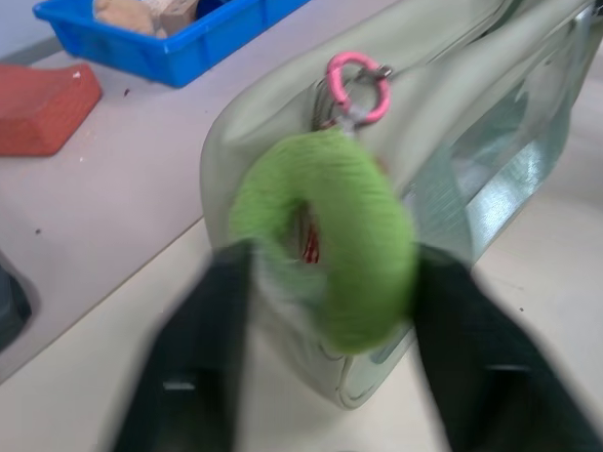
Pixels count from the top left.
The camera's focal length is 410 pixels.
What's the distance from my viewpoint to point (124, 119) in cm? Roughly is fine. Use a full sentence. From the lens, point (124, 119) is about 41 cm away.
Compute the depth of point (545, 444) in camera coordinates. Answer in cm. Roughly is fine. Use a full sentence. The photo places point (545, 444) at a depth of 7 cm.
How far away from the viewer does point (403, 265) sit in cm? Roughly is fine. Use a full sentence. Measured from the camera, point (403, 265) is 9 cm away.
Along the viewing direction, how far away is point (12, 292) in cm? Roughly is fine. Use a full sentence. From the viewpoint of this photo, point (12, 292) is 24 cm away.
